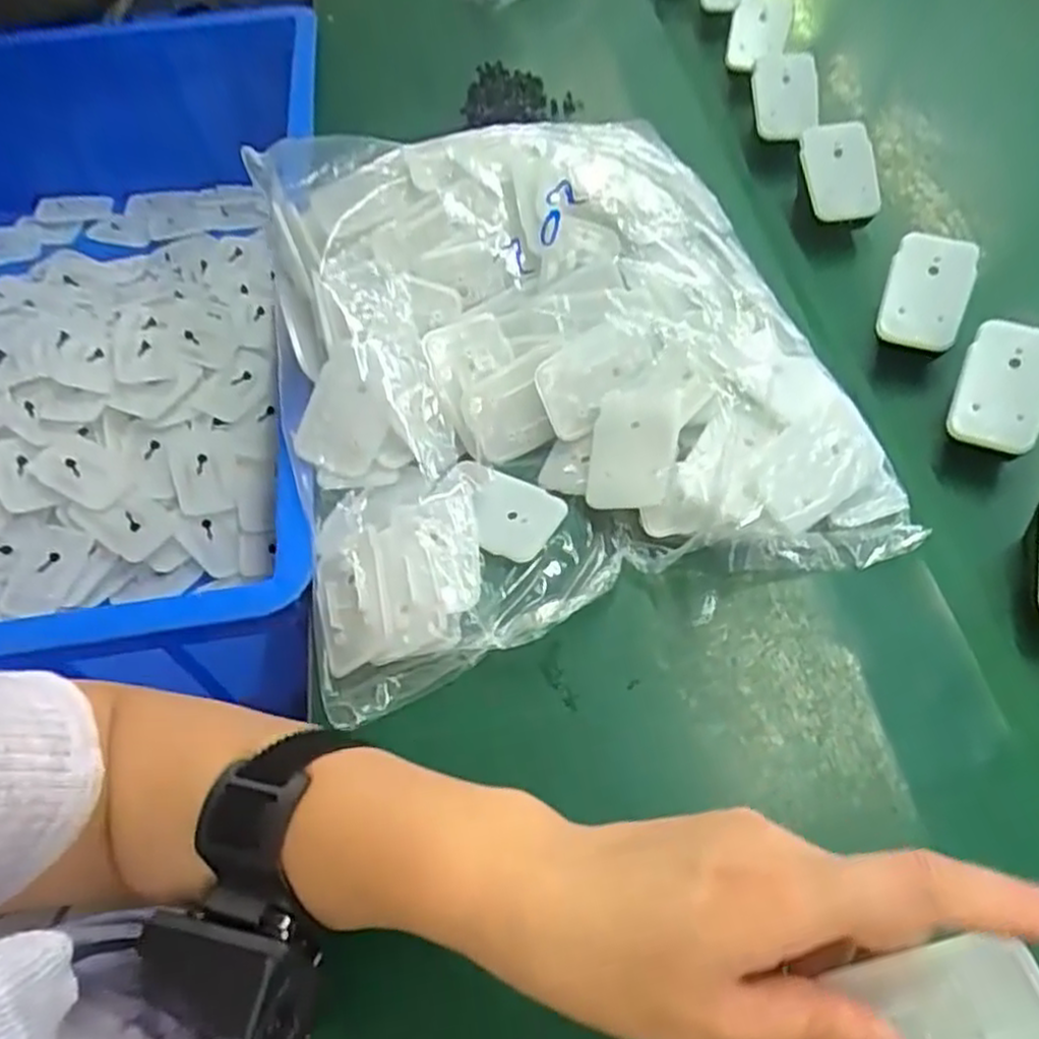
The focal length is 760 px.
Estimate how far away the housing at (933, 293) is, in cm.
41.4
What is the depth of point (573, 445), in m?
0.354
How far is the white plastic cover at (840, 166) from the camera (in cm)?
47.1
